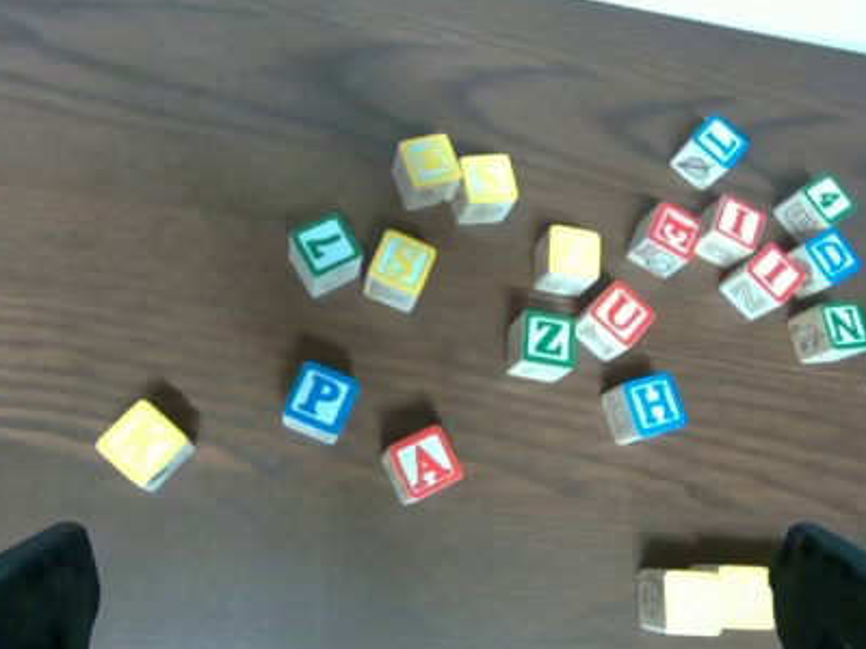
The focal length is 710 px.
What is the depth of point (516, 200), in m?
0.44
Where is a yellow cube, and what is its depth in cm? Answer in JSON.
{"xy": [148, 446], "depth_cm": 32.8}
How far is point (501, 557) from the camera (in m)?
0.37
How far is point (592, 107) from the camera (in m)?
0.48
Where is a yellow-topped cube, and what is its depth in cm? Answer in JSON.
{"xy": [427, 171], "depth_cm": 40.2}
